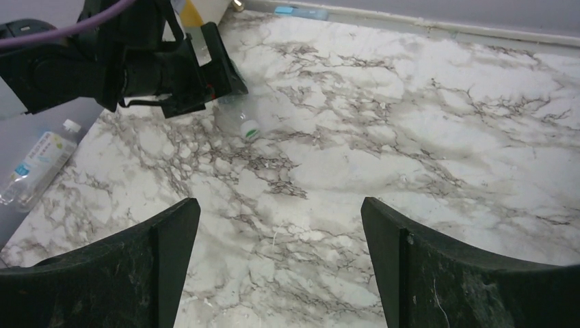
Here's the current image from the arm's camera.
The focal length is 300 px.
Operator check: the wide white cap near <250, 131> left or right of TCP? left
tcp to the wide white cap near <250, 131> along the approach axis, how far 29.1 cm
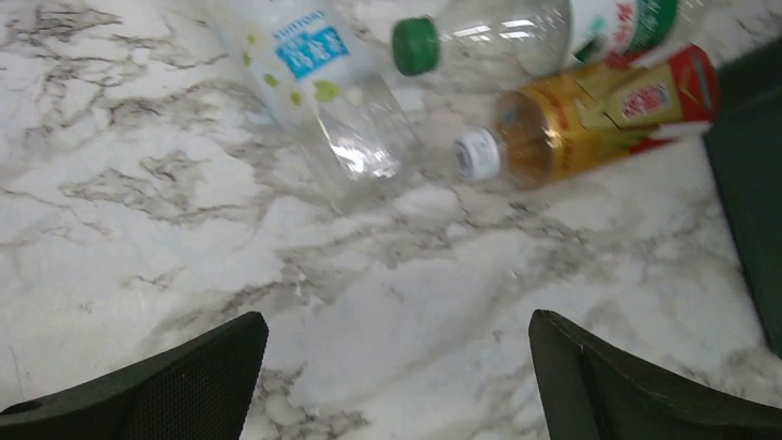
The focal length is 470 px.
Operator check: the bottle near <599, 112> left or right of TCP? right
tcp to the bottle near <599, 112> along the approach axis, how far 16.6 cm
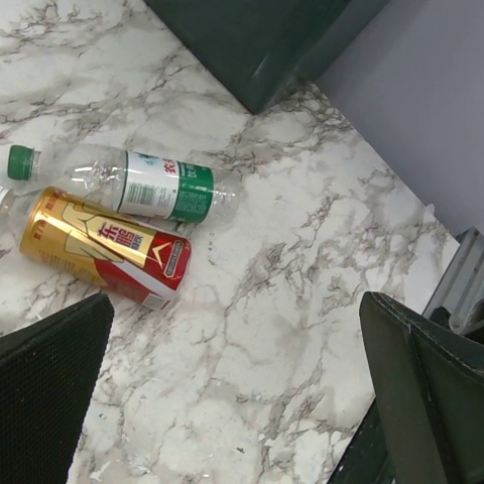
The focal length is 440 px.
Operator check: the bottle near <146, 186> left or right of TCP? left
tcp to the green cap along the approach axis, how far 23.8 cm
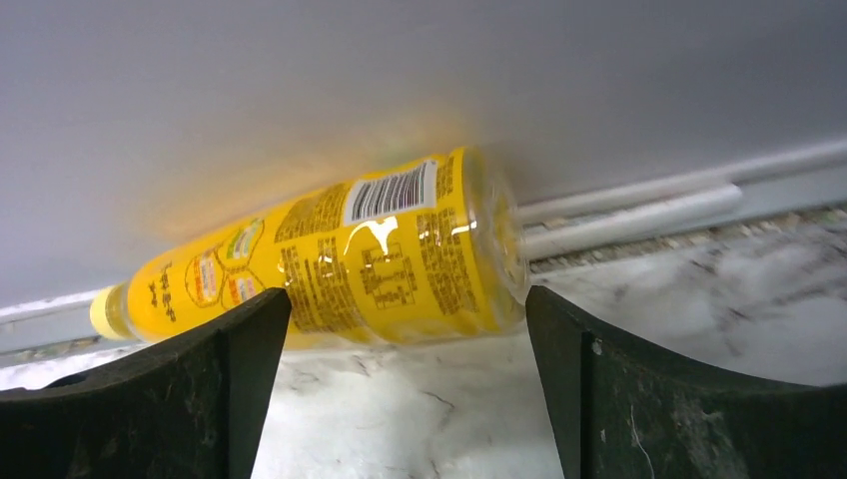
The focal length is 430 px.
tcp to the label near <398, 194> along the approach axis, how far 1.5 cm
